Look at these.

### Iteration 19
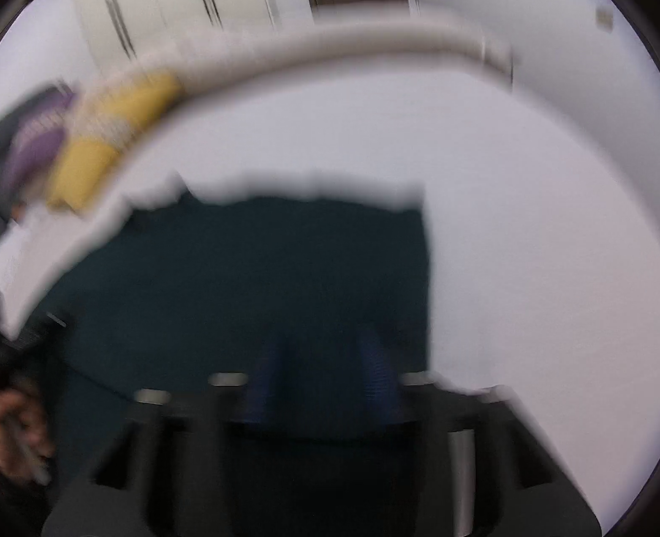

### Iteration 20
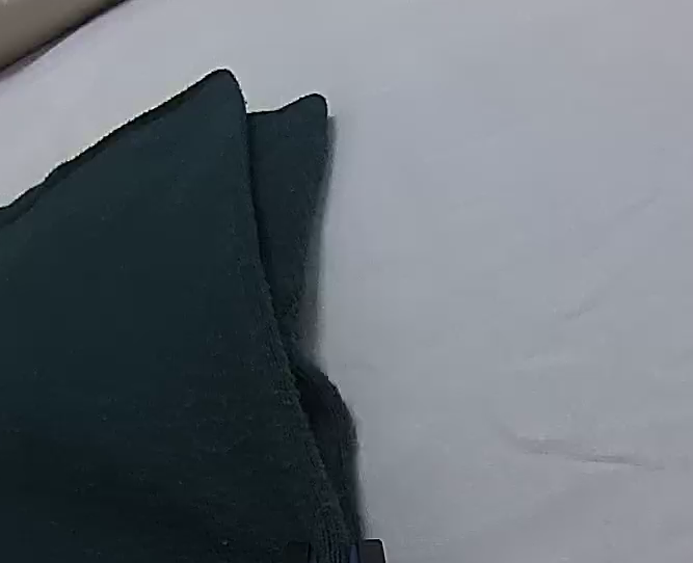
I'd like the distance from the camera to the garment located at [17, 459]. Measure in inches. 6.7 inches
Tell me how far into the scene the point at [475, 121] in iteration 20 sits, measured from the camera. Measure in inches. 8.6 inches
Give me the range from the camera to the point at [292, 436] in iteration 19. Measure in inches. 4.2 inches
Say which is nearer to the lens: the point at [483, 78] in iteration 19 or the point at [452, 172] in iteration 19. The point at [452, 172] in iteration 19
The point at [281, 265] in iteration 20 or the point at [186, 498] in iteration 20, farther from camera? The point at [281, 265] in iteration 20
